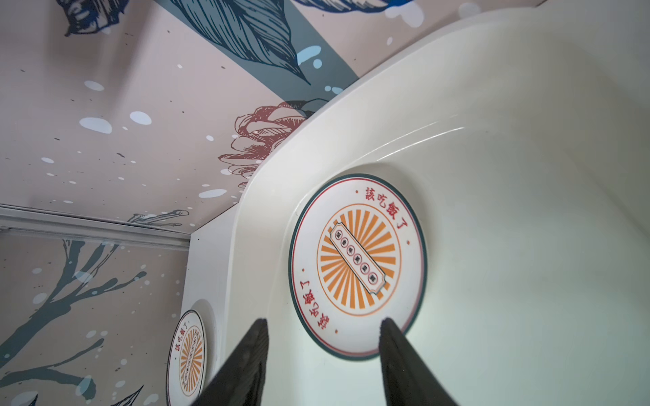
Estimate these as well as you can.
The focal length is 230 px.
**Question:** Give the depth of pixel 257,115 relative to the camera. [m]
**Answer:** 0.311

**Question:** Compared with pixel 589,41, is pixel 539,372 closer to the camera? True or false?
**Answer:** false

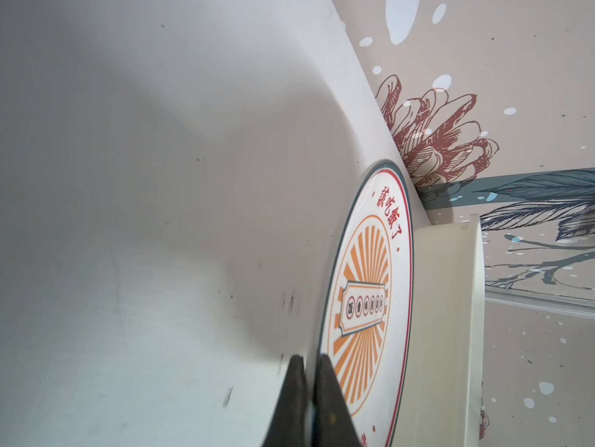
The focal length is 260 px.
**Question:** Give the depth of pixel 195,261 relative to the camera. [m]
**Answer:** 0.119

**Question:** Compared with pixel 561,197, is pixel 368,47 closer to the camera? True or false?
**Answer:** true

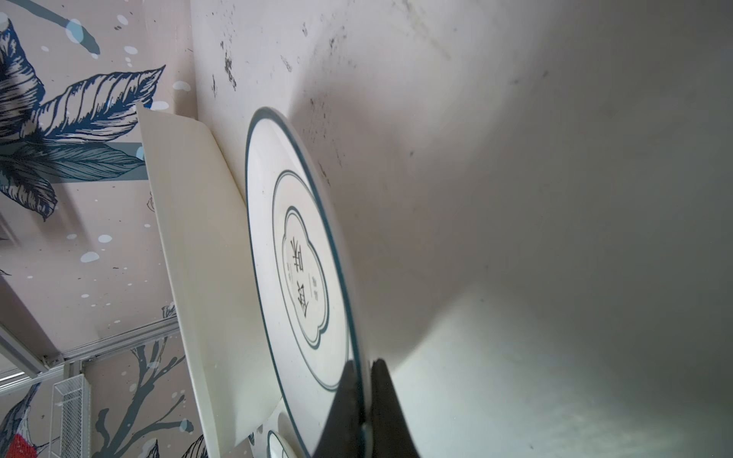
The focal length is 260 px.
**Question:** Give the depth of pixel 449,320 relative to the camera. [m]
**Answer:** 0.110

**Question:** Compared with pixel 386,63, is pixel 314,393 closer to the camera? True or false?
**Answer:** false

